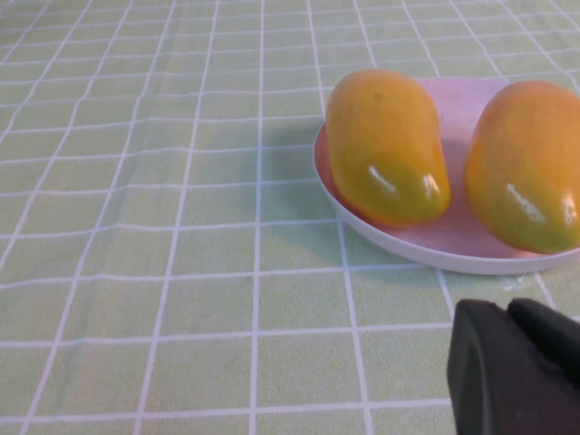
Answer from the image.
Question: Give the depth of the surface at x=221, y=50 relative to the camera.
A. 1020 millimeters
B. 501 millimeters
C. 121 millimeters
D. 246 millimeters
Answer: B

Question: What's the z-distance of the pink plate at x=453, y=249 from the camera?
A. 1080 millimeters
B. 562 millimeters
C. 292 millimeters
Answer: C

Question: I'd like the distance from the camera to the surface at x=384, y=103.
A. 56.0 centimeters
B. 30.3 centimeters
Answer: B

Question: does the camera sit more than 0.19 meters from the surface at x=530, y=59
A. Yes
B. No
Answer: A

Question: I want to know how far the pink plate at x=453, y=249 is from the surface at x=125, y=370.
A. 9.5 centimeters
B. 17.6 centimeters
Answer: B

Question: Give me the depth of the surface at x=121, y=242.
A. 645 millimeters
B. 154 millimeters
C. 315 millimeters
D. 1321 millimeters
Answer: C

